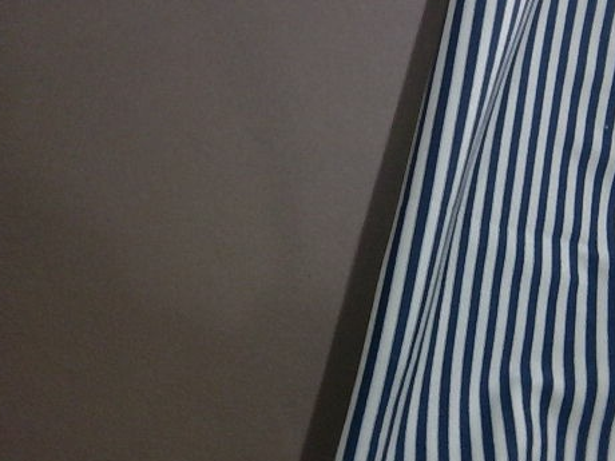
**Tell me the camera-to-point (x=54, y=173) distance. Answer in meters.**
It's 0.169 m away.

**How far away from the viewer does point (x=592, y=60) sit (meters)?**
Close to 0.205 m.

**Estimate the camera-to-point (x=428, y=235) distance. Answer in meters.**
About 0.183 m from the camera.

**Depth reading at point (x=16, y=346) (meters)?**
0.163 m.

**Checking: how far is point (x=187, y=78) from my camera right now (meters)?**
That's 0.179 m.

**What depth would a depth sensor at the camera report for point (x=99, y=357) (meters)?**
0.166 m, roughly.

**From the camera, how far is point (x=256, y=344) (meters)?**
About 0.175 m.

